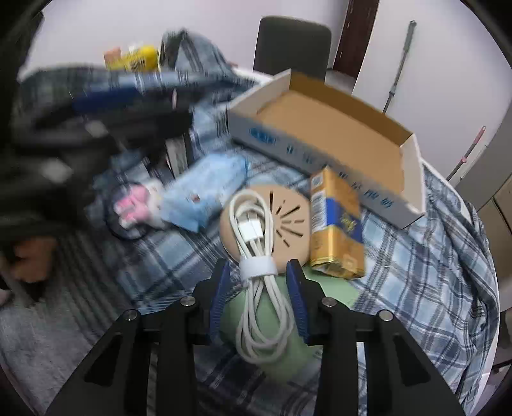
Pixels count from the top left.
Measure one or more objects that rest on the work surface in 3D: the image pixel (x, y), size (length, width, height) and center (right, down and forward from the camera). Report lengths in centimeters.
light blue packet: [189, 203]; [8.0, 4.5, 3.4]; [-4.3, -1.4, 16.5] cm

